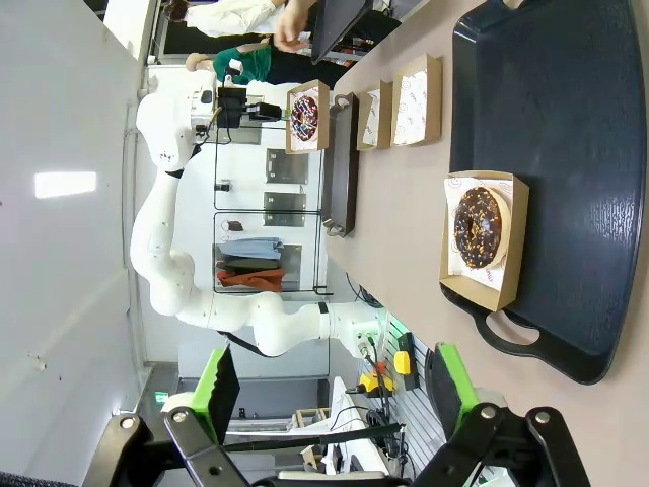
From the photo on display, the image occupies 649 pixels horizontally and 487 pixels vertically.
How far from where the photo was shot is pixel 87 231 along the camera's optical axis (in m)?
2.917

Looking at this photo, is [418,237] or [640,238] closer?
[640,238]

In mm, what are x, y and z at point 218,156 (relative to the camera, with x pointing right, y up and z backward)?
(-1326, 1184, -4311)

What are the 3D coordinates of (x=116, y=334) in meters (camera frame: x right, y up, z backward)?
(-2.340, -0.909, -3.578)

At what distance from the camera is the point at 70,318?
2545mm

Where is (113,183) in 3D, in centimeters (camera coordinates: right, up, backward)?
(-232.1, 75.8, -350.4)

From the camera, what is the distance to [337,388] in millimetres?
1429

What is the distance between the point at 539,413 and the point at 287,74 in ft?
10.188

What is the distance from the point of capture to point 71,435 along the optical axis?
7.383ft

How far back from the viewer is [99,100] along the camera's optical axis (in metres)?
2.910

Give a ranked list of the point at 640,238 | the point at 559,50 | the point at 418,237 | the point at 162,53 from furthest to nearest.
the point at 162,53 > the point at 418,237 > the point at 559,50 > the point at 640,238

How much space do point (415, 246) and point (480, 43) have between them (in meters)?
0.351

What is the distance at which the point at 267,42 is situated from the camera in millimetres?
2620

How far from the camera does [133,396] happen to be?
12.894 ft

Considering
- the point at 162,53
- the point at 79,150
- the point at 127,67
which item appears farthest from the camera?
the point at 162,53

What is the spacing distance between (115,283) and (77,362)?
4.039 ft

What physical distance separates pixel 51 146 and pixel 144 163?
6.455ft

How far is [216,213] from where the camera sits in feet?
14.490

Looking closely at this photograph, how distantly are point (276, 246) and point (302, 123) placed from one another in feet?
12.821

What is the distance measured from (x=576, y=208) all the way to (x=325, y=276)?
4.458 metres

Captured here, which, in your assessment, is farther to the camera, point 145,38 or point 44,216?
point 145,38

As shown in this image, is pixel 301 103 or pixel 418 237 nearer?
pixel 418 237

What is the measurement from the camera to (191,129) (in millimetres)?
693
